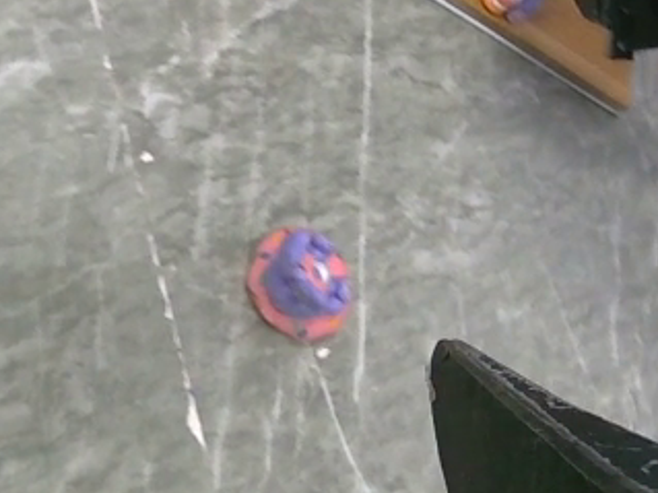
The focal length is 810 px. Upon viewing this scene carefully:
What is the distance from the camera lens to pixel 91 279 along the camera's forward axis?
38.3 cm

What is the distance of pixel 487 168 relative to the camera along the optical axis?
0.572 meters

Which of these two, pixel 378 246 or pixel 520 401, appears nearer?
pixel 520 401

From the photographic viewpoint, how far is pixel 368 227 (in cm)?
49.4

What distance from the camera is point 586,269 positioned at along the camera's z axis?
599 millimetres

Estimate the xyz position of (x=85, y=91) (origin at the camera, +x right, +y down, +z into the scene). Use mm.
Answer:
(-127, -81, 412)

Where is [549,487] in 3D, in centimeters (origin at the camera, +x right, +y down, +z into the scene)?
(2.5, 2.8, 9.7)

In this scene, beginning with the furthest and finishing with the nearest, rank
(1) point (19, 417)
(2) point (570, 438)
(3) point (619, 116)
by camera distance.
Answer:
(3) point (619, 116)
(1) point (19, 417)
(2) point (570, 438)

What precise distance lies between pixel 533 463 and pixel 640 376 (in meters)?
0.534

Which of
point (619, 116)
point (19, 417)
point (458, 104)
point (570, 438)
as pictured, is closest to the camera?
point (570, 438)

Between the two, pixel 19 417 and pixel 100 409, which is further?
pixel 100 409

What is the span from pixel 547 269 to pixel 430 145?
0.120 m

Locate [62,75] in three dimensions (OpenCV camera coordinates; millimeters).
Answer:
(-138, -89, 407)

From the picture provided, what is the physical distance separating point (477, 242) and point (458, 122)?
0.284ft

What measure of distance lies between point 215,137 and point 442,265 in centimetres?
16.7

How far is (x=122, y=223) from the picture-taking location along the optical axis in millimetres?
402

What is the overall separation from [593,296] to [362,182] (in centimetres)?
20.3

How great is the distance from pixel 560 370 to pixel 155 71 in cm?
32.4

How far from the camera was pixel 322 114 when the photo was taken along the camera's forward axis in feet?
1.643

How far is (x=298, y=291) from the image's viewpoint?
1.304 ft

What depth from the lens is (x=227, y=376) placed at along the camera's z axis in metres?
0.410

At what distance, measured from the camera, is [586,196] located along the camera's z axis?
625 millimetres

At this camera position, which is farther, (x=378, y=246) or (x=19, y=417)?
(x=378, y=246)
